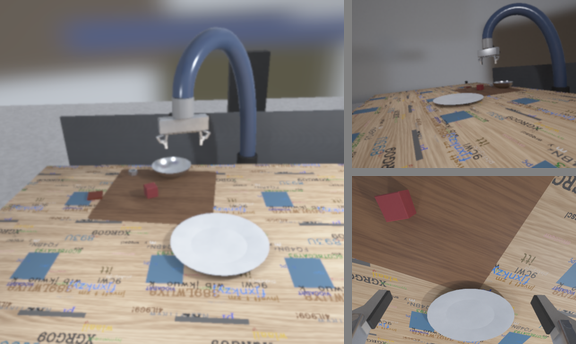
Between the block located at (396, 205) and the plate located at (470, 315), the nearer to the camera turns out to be the block.
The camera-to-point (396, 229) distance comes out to 0.265 m.
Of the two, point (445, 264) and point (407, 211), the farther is point (445, 264).
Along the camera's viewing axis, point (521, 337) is 0.479 m out.
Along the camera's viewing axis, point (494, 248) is 0.283 m out.
